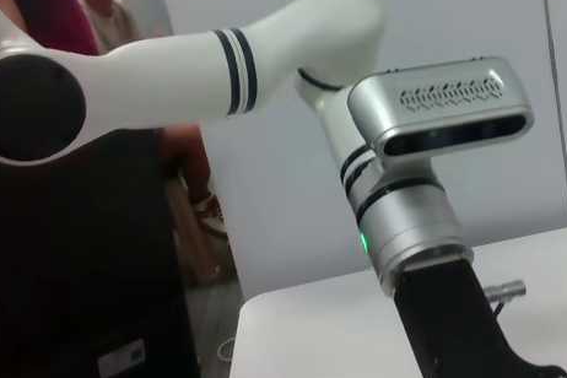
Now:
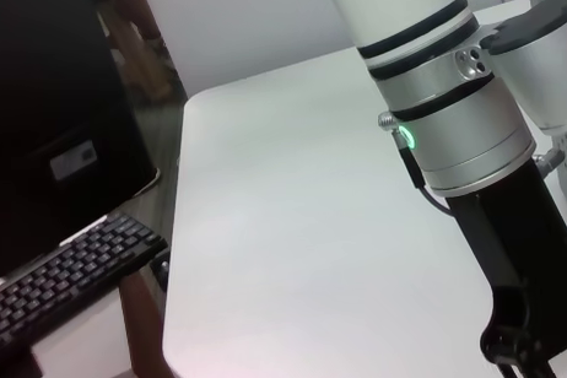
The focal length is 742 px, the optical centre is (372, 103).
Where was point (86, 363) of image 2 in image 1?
out of view
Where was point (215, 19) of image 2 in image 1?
[281, 220]
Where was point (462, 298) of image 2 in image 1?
out of view
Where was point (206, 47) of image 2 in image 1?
[269, 248]
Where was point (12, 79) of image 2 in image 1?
[76, 271]
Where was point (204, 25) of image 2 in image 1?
[270, 225]
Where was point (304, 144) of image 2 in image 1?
[363, 367]
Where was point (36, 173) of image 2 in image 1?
[81, 371]
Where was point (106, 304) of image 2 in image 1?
out of view
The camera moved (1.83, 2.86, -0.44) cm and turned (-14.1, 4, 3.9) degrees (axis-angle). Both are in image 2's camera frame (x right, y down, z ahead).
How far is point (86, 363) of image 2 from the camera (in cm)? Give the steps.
Match in image 1: out of view, so can't triangulate
Depth by eye: about 80.8 cm
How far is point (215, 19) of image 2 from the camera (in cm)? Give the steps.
Match in image 1: (281, 220)
Lens distortion: small
Without the rotation = (281, 220) rotated by (14.1, -4, -3.9) degrees = (231, 44)
Disparity in y = 44 - 19 = 25 px
Pixels from centre = 44 - 103 = -59 px
Depth = (focal length * move down - pixels from centre * move ahead) / disparity = (742 * 2.86 - (-59) * (-0.44)) / 25 = (2122.12 - 25.96) / 25 = 2096.16 / 25 = 83.8 cm
